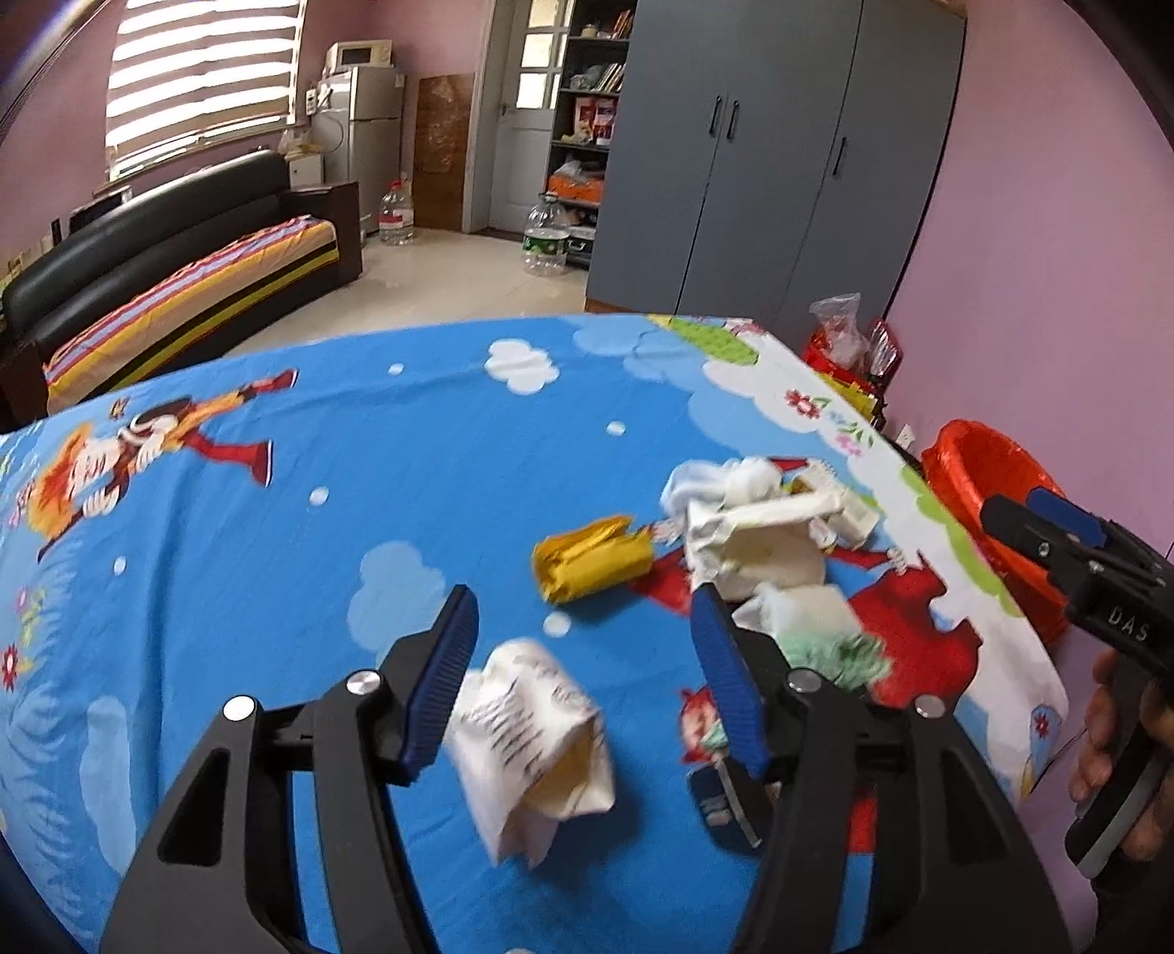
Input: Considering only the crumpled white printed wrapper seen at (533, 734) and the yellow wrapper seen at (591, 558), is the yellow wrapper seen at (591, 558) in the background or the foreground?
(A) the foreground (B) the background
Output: B
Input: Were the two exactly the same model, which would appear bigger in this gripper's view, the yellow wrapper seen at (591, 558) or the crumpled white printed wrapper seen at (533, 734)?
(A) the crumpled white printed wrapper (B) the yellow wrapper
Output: A
